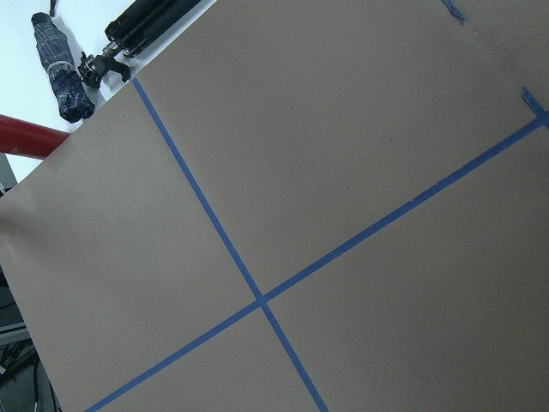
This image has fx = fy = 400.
Where along the depth axis is the surface at [32, 322], counting from the camera, in cm?

Approximately 68.5cm

Given the surface at [274, 307] and the surface at [13, 280], return the one farther from the camera.

The surface at [13, 280]

Tell me how far it is between the surface at [274, 307] and the surface at [101, 112]. Give it in cm.

Approximately 42.2cm

